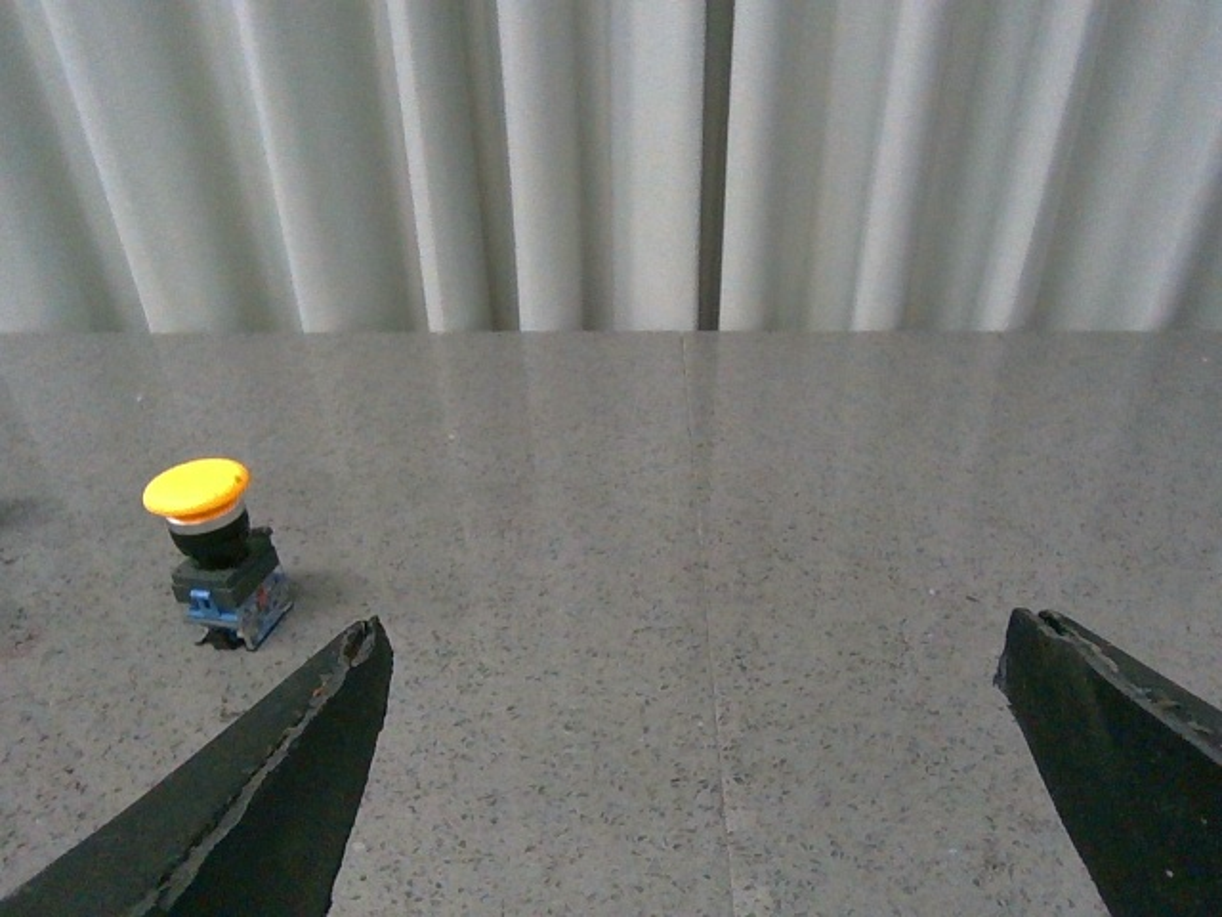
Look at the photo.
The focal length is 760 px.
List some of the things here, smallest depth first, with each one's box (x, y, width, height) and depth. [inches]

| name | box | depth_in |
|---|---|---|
| yellow and black button | [143, 458, 107, 111] | 11.2 |
| white curtain | [0, 0, 1222, 332] | 25.1 |

